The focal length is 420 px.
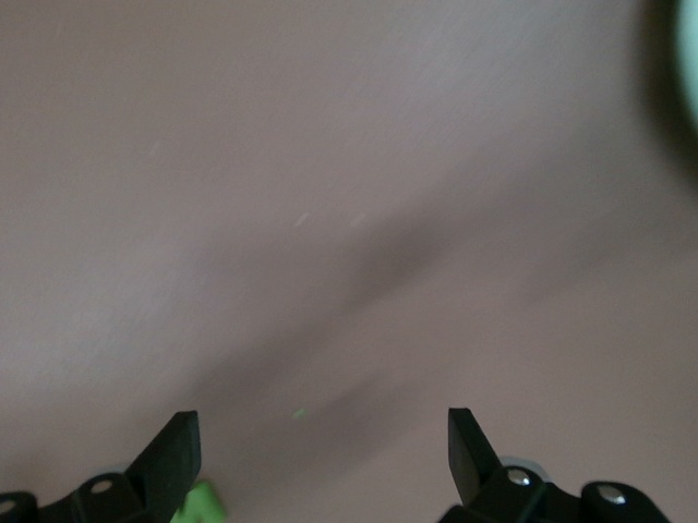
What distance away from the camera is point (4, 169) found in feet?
0.764

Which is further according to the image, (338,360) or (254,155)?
(338,360)

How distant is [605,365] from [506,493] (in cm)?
18.5

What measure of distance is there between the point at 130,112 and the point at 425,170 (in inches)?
6.36

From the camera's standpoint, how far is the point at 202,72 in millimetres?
219

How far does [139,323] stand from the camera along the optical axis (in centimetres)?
24.9

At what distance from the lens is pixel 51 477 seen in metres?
0.273

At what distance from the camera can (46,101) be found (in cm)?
22.5

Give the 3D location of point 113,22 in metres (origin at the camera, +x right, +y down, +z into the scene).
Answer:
(-0.123, -0.125, 0.216)

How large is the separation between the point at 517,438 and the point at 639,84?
0.681ft

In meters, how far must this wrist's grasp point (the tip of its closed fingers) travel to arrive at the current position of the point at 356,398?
0.094

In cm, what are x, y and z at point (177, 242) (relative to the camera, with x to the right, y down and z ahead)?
(-9.9, -1.2, 23.8)

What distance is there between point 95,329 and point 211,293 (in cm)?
7.6

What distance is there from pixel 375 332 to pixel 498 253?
8.3 centimetres

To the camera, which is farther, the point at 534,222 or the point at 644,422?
the point at 644,422

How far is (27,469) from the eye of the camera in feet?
0.891

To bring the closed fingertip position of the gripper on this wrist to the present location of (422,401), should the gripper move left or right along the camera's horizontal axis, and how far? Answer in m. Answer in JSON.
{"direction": "right", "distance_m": 0.053}

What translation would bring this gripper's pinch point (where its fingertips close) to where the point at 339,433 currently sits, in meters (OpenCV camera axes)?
(0.004, 0.045, 0.095)

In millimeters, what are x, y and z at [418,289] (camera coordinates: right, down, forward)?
(38, 15, 239)

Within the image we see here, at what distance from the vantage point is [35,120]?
22.7 centimetres

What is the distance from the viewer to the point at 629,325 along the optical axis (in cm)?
23.9

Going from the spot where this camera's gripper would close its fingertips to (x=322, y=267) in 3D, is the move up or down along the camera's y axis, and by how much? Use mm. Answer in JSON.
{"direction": "up", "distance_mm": 57}

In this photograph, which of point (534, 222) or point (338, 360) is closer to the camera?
point (534, 222)

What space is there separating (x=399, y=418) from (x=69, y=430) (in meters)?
0.209

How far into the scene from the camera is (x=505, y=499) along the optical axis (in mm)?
96
